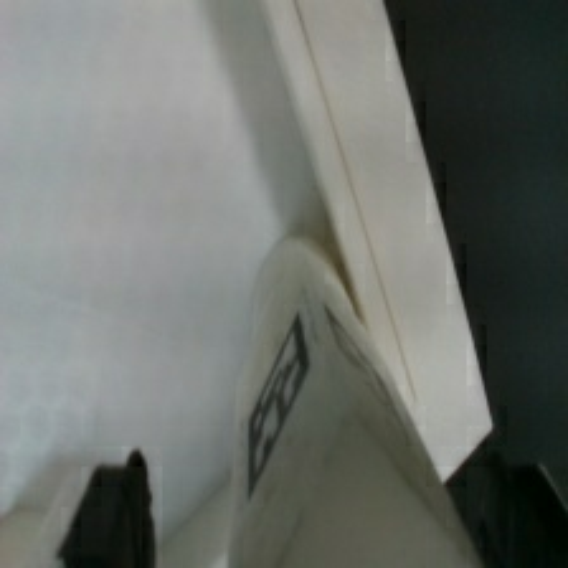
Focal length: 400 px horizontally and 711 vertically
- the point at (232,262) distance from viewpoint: 0.14 meters
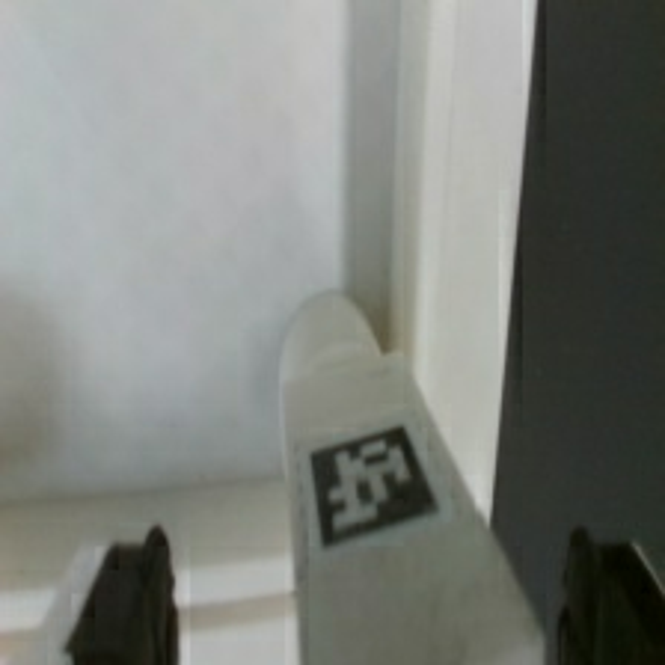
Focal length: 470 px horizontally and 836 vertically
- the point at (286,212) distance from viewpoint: 0.14 meters
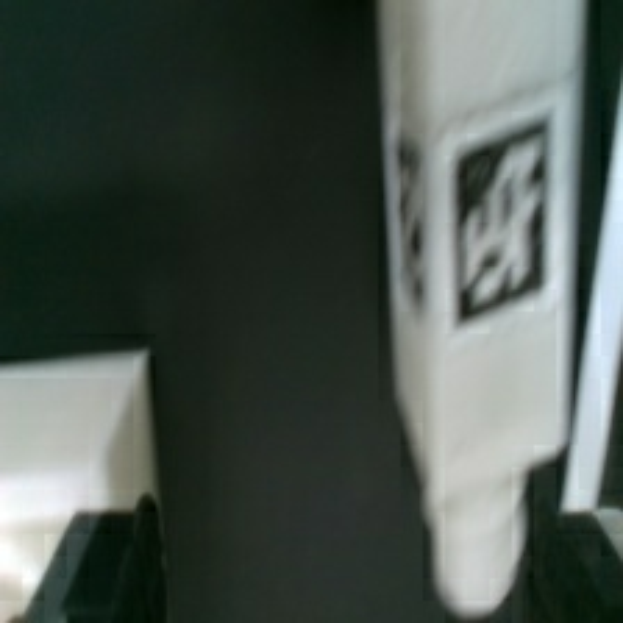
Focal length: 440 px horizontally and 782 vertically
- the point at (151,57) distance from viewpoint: 0.11 meters
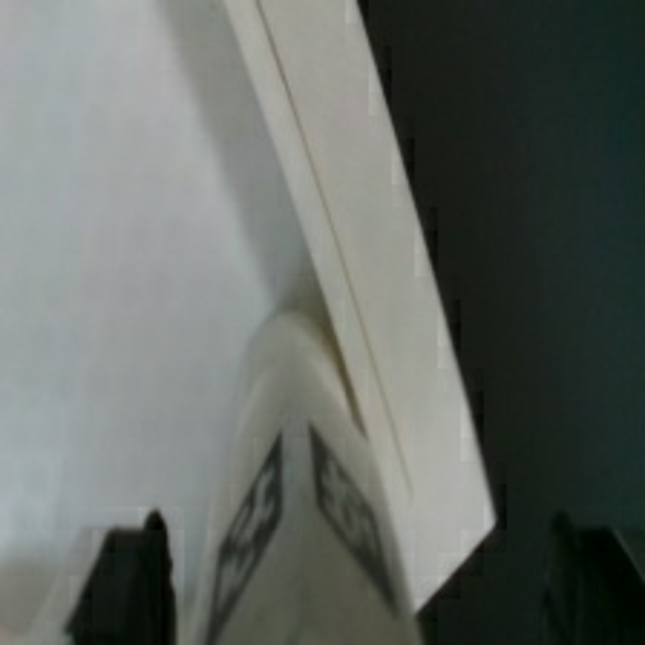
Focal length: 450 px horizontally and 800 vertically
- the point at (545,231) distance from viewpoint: 0.16 meters
